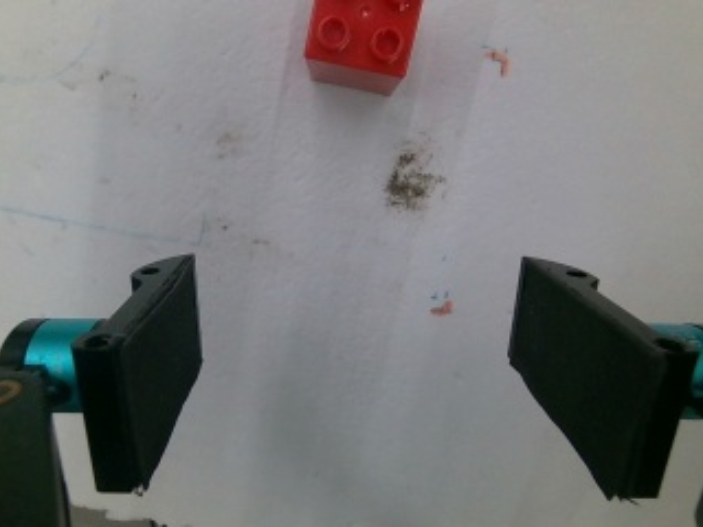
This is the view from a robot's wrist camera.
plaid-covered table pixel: not in the image
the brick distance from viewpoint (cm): 14.2
